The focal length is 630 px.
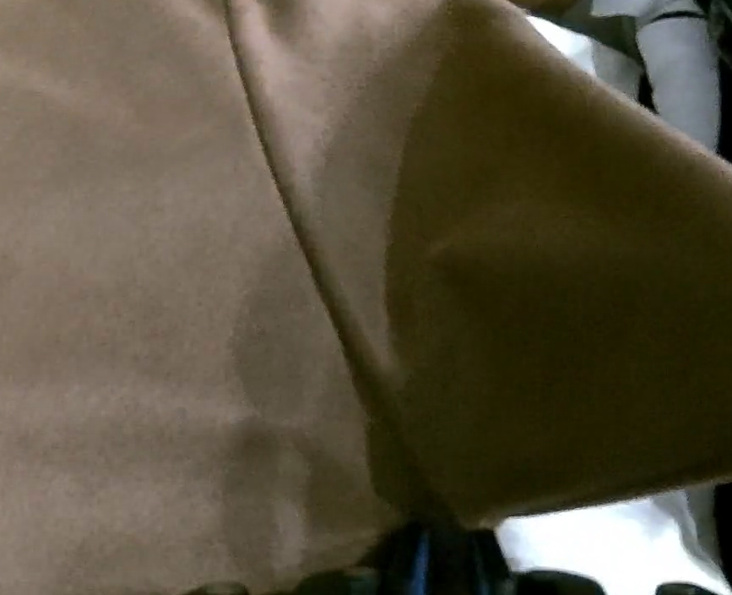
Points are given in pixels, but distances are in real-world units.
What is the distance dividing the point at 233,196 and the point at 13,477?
8.4 centimetres

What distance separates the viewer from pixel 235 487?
126 millimetres

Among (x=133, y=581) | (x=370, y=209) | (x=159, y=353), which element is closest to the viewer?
(x=133, y=581)

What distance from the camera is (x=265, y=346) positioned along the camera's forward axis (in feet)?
0.468

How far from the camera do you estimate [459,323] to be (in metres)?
0.141

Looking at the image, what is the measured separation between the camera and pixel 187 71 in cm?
16.3

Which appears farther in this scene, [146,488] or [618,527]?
[618,527]

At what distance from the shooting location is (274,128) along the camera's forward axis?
6.37 inches

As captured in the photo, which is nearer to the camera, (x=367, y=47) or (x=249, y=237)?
(x=249, y=237)

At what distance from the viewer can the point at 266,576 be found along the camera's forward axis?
119 millimetres

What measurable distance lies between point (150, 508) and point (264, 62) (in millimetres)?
120

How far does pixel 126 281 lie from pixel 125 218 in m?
0.017

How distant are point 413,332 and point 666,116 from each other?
17.8 cm

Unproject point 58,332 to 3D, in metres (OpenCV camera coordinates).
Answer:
(-0.068, 0.005, 0.125)

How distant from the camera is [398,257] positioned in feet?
0.514

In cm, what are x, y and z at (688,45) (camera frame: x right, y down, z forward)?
(14.1, -12.2, 24.2)

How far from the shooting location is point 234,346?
140 mm

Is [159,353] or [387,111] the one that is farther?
[387,111]

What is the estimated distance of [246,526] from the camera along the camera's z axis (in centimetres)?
12.3

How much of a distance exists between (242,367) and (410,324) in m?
0.041

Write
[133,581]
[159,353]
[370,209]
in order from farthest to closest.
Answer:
[370,209] → [159,353] → [133,581]

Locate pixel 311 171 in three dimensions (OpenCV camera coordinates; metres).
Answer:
(-0.014, -0.033, 0.160)

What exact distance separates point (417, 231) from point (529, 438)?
60 mm
